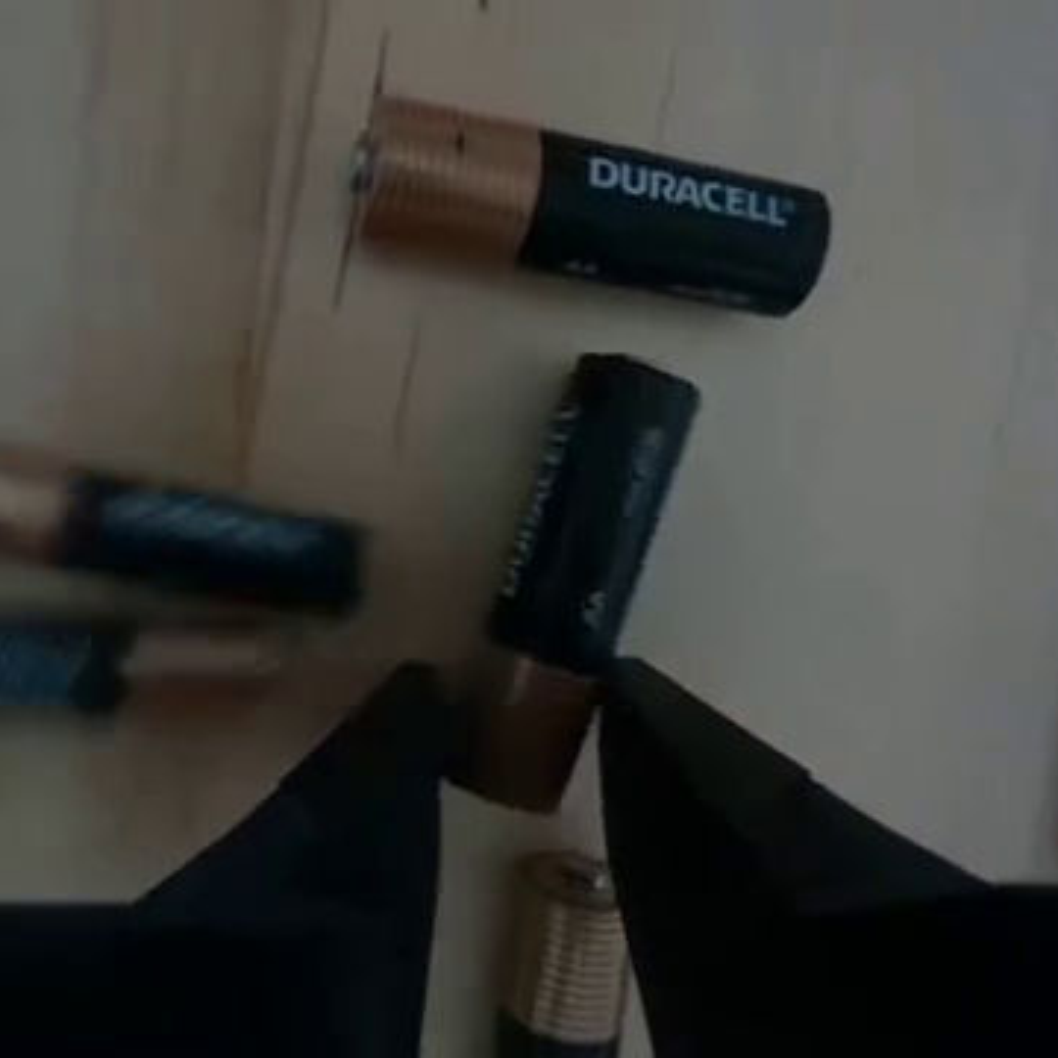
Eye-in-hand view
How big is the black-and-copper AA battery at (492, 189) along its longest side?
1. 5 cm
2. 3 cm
1
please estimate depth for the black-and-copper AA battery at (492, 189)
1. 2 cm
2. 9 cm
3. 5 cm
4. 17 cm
2
